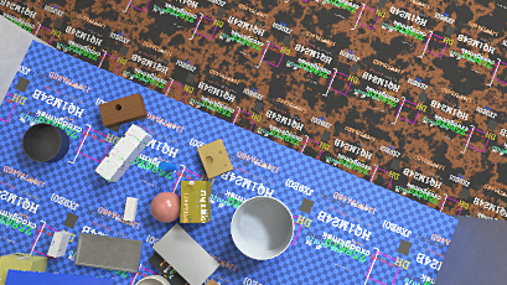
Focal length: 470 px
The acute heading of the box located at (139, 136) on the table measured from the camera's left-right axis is 51 deg.
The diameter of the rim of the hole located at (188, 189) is 2 cm.
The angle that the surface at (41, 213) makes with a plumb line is 90 deg.
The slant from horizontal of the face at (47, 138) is 0 deg.
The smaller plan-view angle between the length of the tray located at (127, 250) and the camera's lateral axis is 8 deg.
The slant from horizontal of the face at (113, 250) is 0 deg.
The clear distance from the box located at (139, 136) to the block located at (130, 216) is 5 cm.
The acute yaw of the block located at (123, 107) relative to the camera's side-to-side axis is 17 deg.
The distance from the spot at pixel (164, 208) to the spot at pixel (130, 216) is 11 cm.
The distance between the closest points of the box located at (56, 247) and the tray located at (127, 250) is 2 cm.
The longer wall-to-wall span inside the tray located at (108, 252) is 14 cm.
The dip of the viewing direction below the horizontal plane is 82 deg.
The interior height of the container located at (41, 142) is 4 cm.
